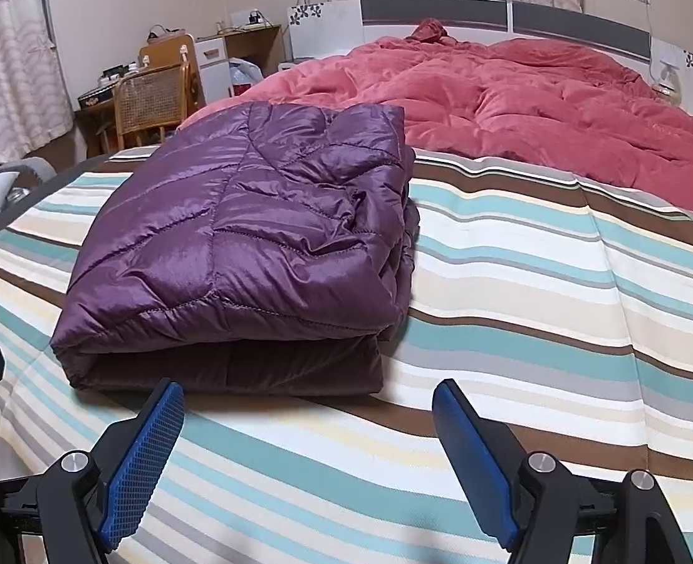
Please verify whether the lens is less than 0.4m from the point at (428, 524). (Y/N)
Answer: Y
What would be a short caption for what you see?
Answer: Purple quilted bundle on a bed
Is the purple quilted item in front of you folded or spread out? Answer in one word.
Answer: Folded
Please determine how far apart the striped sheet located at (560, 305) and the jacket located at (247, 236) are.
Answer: The straight-line distance between the striped sheet located at (560, 305) and the jacket located at (247, 236) is 0.227m.
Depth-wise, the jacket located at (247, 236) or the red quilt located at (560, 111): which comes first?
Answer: In the depth comparison of the jacket located at (247, 236) and the red quilt located at (560, 111), the closer one is the jacket.
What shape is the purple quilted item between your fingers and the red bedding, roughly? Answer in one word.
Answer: Rectangular
